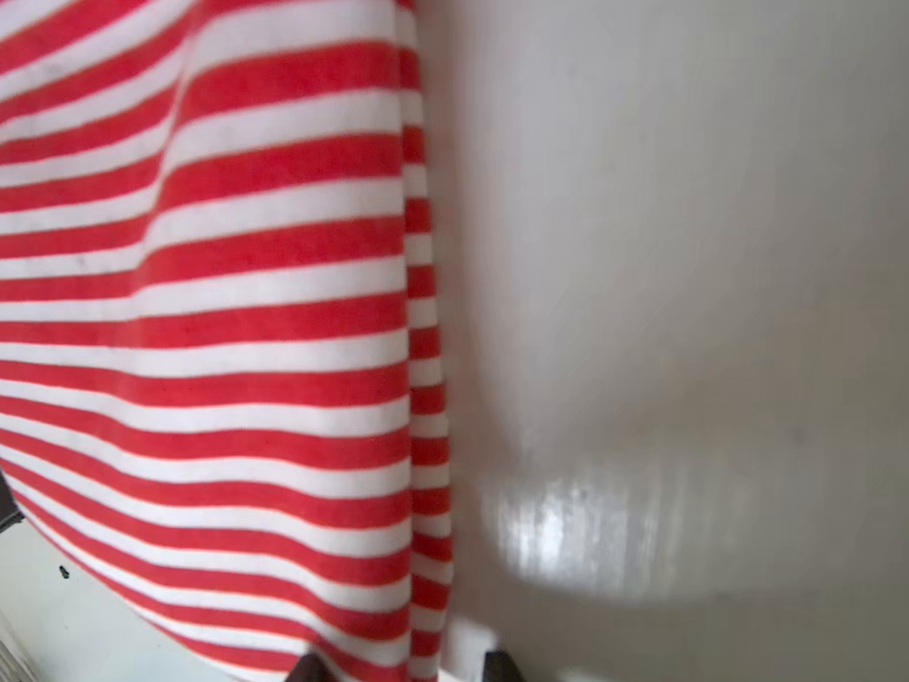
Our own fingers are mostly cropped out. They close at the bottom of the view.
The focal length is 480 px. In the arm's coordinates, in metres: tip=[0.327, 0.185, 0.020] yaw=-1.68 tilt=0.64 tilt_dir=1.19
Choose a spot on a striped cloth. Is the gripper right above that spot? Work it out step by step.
Striped cloth: at (110, 220)
Spot straight below the gripper: (395, 680)
Gap right in the picture ~ -0.060 m
Gap up in the picture ~ 0.081 m
Picture right, in the arm's axes = (cos(yaw), sin(yaw)) = (cos(-1.68), sin(-1.68)) = (-0.109, -0.994)
Picture up, in the arm's axes = (-sin(yaw), cos(yaw)) = (0.994, -0.109)
Move = gap right * picture right + gap up * picture up = -0.060 * (-0.109, -0.994) + 0.081 * (0.994, -0.109) = (0.087, 0.051) m
Goal = tip + move = (0.327, 0.185) + (0.087, 0.051) = (0.414, 0.236) m
Distance to move = sqrt(0.087**2 + 0.051**2) = 0.101 m
Lined up (within 0.02 m)? 0.101 >= 0.02, so no
